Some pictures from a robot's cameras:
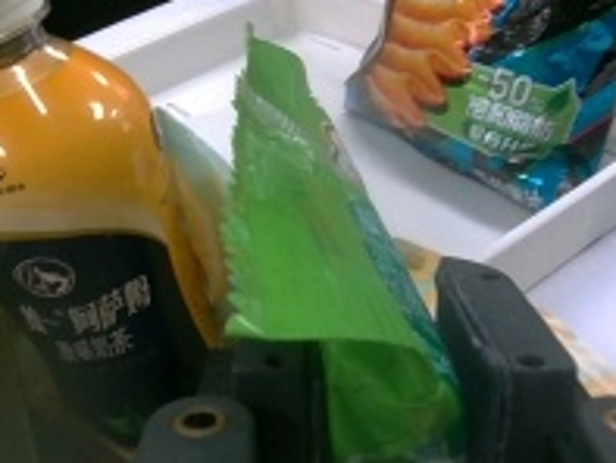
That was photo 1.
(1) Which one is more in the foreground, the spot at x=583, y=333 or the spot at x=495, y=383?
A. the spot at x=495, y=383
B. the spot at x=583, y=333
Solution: A
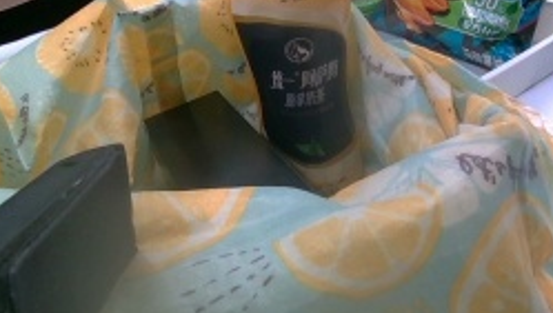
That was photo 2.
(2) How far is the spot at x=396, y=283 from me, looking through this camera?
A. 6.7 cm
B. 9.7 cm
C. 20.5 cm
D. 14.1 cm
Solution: B
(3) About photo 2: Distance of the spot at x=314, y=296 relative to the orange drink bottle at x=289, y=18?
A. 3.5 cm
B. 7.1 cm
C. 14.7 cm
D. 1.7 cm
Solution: C
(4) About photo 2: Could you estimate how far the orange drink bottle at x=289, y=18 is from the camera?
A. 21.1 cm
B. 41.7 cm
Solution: A
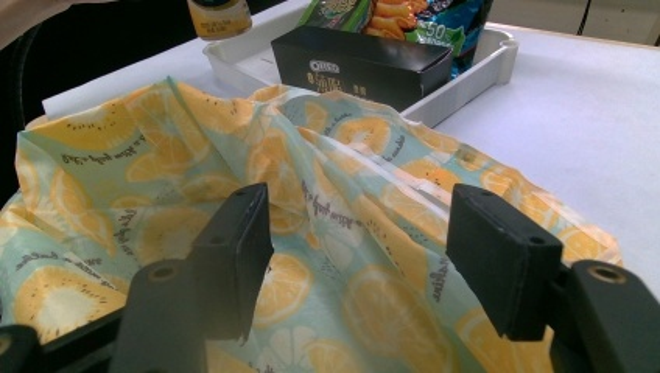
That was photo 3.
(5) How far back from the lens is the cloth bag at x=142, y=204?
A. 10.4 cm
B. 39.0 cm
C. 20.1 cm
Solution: C
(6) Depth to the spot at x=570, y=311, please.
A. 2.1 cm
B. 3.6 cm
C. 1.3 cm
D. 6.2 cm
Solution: D
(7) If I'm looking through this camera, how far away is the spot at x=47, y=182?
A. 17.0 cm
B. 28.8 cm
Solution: A
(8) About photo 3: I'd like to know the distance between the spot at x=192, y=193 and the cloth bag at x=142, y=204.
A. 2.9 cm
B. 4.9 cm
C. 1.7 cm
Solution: A
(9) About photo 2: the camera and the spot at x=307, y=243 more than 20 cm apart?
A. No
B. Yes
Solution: A
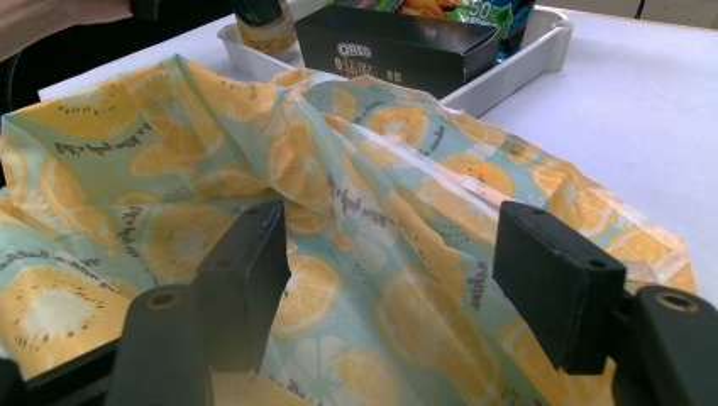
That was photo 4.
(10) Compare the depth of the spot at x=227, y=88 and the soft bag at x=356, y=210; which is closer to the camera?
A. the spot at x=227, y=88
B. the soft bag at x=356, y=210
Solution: B
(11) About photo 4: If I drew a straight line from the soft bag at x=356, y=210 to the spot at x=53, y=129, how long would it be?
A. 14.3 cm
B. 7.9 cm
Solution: A
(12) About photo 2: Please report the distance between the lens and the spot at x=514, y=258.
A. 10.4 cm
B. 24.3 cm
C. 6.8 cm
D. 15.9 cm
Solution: A
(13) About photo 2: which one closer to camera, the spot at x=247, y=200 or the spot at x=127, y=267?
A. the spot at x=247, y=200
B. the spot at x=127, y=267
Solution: B
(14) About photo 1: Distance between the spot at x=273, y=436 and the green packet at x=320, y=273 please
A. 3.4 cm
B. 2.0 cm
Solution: B
